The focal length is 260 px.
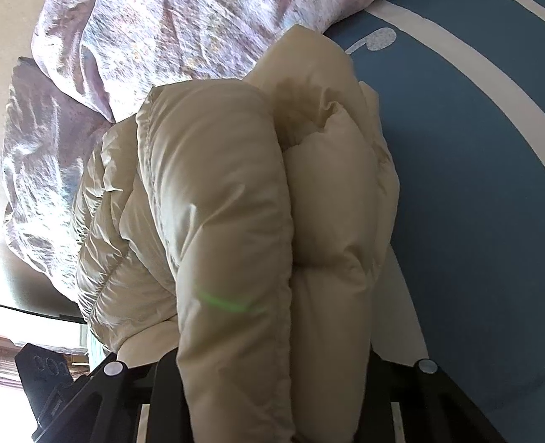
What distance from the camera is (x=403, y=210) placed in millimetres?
133

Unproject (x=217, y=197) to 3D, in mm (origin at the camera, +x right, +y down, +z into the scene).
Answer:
(-13, -6, 62)

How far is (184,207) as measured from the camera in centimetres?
6.4

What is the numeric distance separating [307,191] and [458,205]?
0.320ft

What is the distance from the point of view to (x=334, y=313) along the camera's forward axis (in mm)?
61

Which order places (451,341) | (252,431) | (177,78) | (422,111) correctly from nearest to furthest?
(252,431)
(451,341)
(422,111)
(177,78)

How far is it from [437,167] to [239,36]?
0.218m

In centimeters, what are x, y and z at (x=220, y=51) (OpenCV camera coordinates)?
(-5.2, -17.8, 22.1)

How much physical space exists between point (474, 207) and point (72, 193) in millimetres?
536

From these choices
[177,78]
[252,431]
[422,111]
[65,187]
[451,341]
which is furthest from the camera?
[65,187]

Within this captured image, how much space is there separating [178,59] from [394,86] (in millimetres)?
212

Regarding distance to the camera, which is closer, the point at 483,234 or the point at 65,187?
the point at 483,234

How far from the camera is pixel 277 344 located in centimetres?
5.9

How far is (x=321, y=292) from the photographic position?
0.209 ft

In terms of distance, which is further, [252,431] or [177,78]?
[177,78]

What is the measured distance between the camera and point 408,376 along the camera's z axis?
6.8 cm

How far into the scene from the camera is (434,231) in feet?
0.386

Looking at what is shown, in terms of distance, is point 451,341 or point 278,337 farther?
point 451,341

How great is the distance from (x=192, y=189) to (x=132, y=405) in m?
0.073

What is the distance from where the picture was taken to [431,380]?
6.0cm

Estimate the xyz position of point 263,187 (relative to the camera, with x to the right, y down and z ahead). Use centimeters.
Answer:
(-0.2, -0.8, 6.5)

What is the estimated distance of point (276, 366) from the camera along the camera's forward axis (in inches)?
2.27

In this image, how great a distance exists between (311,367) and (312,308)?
1.6 centimetres
